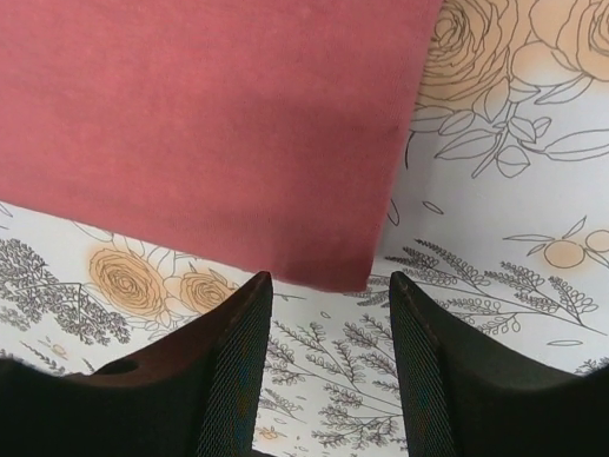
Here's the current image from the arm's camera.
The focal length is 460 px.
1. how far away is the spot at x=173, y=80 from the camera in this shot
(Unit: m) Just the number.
0.130
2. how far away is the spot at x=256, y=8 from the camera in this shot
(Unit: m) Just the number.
0.114
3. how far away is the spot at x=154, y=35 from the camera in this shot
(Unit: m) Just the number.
0.125
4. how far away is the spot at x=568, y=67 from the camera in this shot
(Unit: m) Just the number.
0.110
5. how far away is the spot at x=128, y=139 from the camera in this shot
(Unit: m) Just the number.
0.146
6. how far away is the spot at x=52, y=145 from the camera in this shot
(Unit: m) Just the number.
0.157
